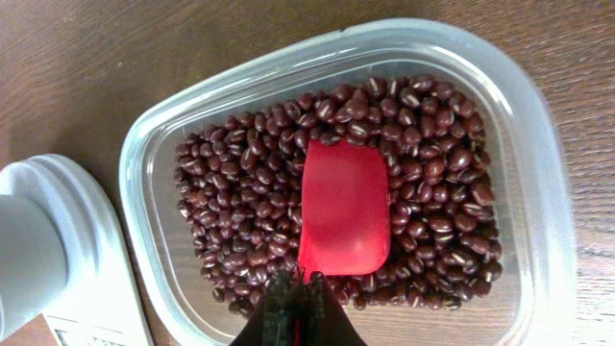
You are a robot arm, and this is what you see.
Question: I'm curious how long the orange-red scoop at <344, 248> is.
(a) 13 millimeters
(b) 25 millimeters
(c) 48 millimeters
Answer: c

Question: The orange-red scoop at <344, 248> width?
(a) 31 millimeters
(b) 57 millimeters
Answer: a

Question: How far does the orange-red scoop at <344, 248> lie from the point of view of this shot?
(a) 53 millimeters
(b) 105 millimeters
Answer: b

